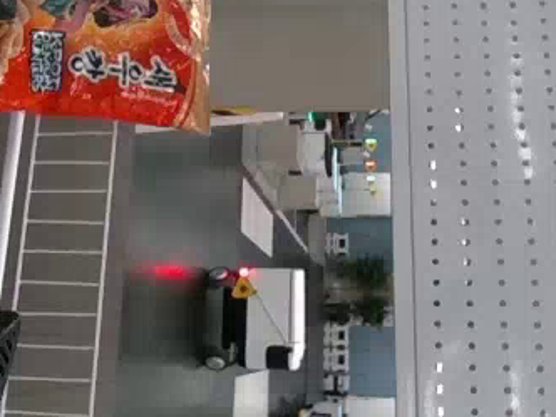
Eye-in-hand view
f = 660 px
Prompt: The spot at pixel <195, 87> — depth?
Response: 57.7 cm

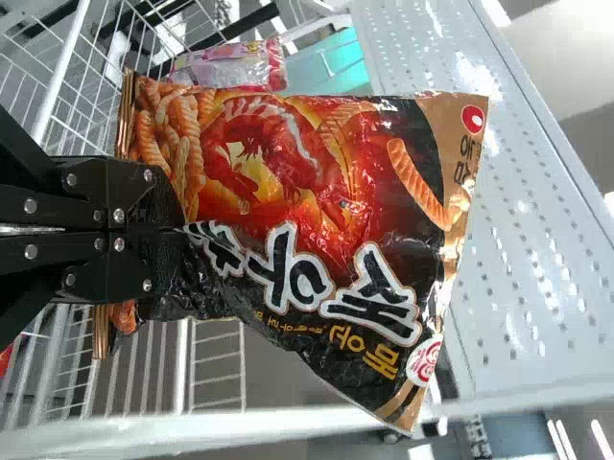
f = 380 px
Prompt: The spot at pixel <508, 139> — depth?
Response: 45.9 cm

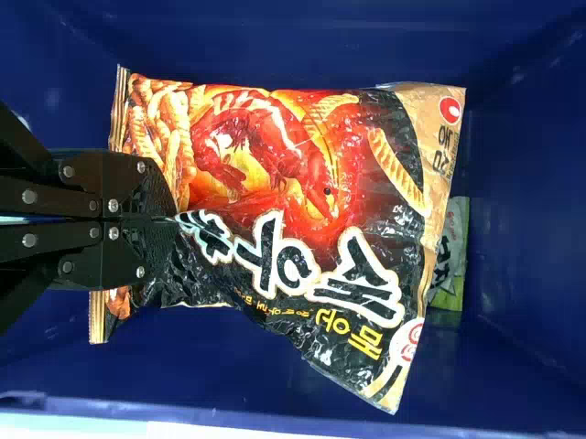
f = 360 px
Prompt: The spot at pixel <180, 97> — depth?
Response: 18.1 cm

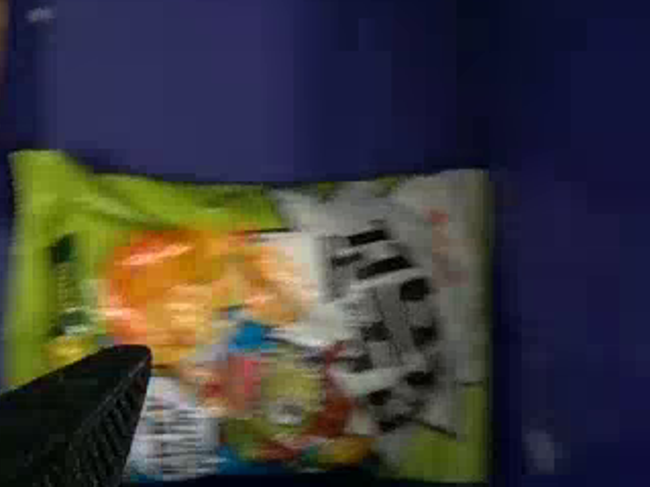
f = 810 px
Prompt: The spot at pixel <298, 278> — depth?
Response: 39.5 cm

